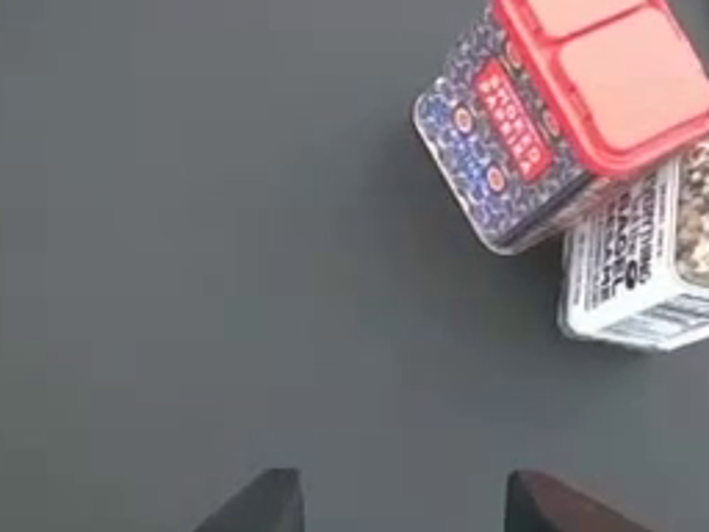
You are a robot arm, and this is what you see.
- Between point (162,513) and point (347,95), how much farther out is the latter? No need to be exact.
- 58 millimeters
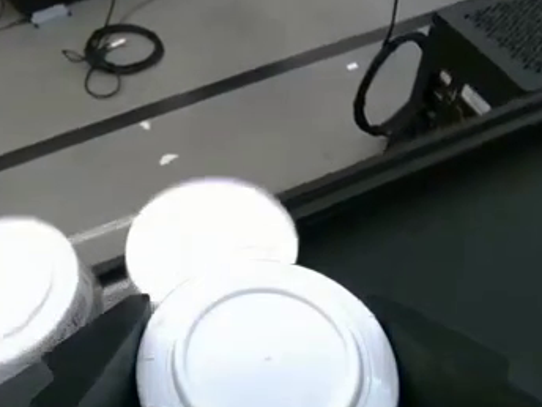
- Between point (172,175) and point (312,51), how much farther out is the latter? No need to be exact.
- 407 millimeters
